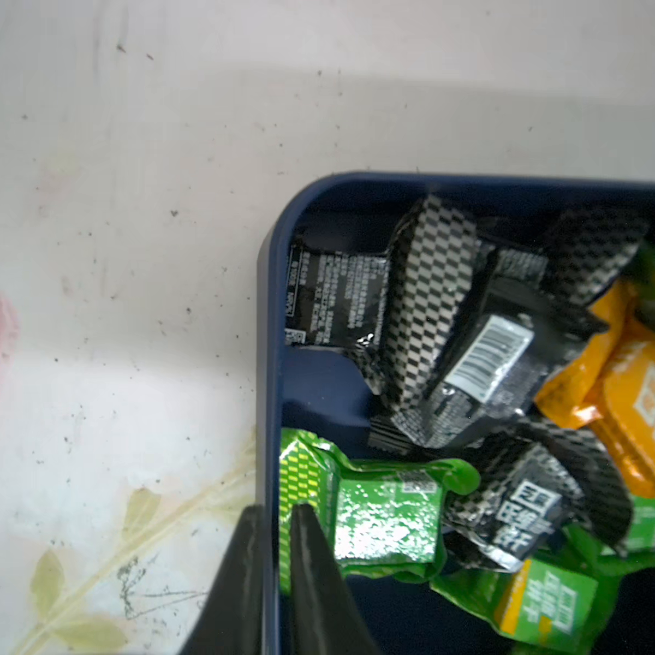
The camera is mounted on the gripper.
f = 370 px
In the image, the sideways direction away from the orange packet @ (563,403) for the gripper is left.
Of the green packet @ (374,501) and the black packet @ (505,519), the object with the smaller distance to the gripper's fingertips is the green packet.
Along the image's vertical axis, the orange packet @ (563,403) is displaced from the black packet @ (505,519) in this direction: up.
